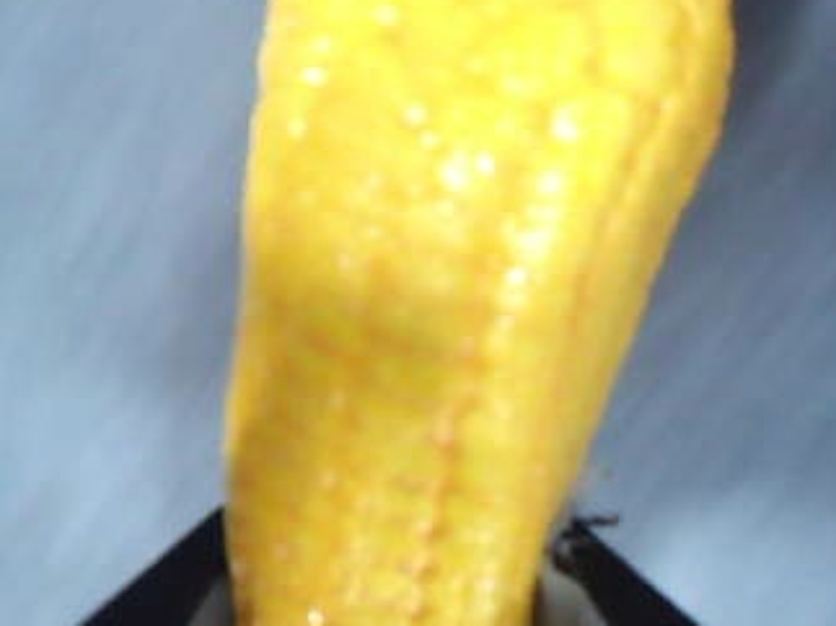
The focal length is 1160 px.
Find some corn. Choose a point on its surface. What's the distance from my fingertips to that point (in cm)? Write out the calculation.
Where the fingertips would meet: at (389, 537), depth ≈ 13.4 cm
Corn: at (500, 42), depth ≈ 8.9 cm
Forward = object depth − fingertip depth = 8.9 − 13.4 = -4.5 cm
Right of the fingertips ≈ 0.9 cm
Down from the fingertips ≈ -4.7 cm
Straight-line distance = √(forward² + right² + down²) = √((-4.5)² + 0.9² + (-4.7)²) = 6.6 cm
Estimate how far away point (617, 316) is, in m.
0.101
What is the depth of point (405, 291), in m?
0.095
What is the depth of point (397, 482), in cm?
10.0
